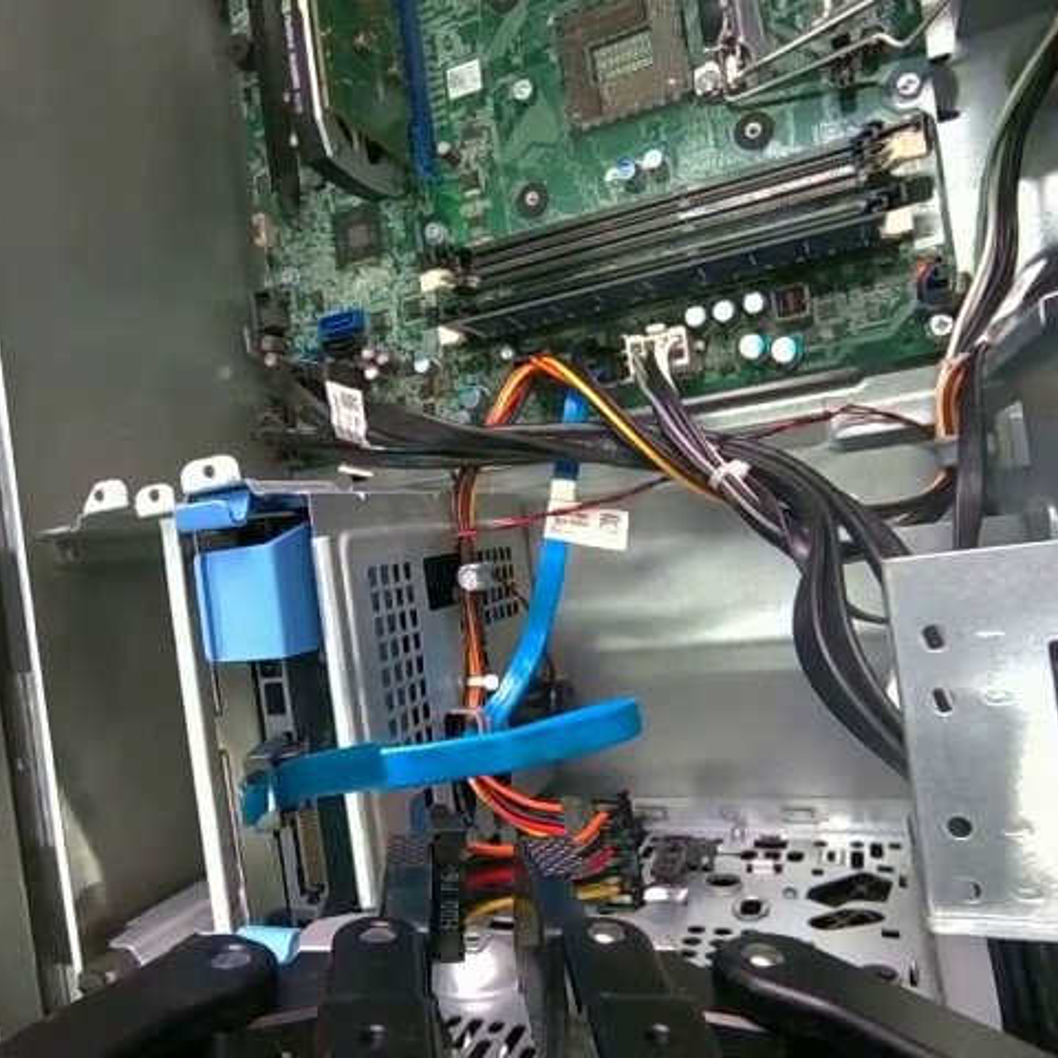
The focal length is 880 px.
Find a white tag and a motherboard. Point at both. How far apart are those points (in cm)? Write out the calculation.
White tag: pixel (347, 402), depth ≈ 26.5 cm
Motherboard: pixel (695, 186), depth ≈ 27.9 cm
Gap across the image ≈ 13.2 cm
Depth gap = 27.9 - 26.5 = 1.4 cm
Total distance = √(gap across the image² + depth gap²) = √(13.2² + 1.4²) = 13.3 cm
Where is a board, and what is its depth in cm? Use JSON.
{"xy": [347, 254], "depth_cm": 34.5}
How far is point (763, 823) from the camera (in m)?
0.300
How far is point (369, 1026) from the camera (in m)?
0.091
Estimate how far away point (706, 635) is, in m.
0.310
